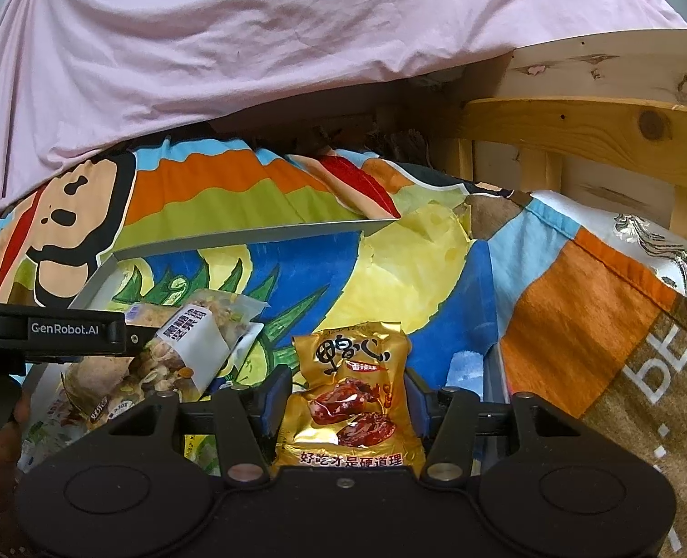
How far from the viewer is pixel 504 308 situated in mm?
172

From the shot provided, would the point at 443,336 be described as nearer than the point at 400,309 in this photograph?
Yes

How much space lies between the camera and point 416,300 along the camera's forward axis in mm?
213

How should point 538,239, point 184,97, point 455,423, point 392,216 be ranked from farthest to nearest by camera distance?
point 184,97 → point 392,216 → point 538,239 → point 455,423

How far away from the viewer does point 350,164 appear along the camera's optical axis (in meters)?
0.408

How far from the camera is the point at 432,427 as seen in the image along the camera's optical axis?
8.7 centimetres

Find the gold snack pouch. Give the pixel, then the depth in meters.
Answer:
(351,393), 0.130 meters

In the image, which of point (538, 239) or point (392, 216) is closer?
point (538, 239)

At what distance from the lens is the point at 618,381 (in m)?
0.102

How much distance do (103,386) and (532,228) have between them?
0.271 meters

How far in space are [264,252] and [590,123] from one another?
294 mm

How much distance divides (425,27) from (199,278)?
38.8 cm

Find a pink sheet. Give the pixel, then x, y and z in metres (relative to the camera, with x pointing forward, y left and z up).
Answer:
[250,57], at (0.367, 0.122, 0.294)

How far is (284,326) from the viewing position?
22.6cm

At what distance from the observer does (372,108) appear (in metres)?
0.621

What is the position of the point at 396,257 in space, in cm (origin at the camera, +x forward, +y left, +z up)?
(23.7, -3.7, 1.5)

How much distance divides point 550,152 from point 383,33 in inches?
9.89

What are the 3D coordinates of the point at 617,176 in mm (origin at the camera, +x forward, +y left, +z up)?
(193, -216, 84)

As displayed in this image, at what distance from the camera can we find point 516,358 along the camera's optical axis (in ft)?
0.516
